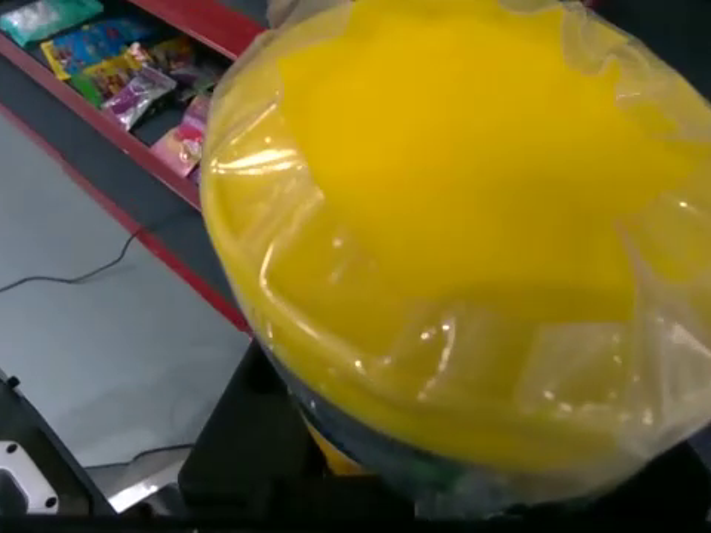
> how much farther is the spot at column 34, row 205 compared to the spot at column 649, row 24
1.1 m
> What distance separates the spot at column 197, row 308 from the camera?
1.3 m
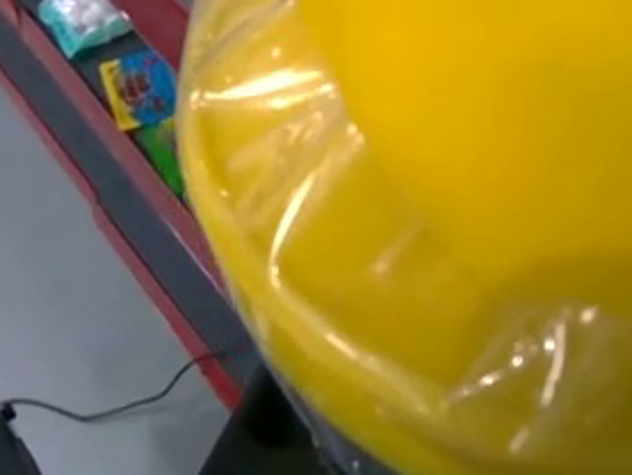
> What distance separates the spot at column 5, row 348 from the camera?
1.4 m
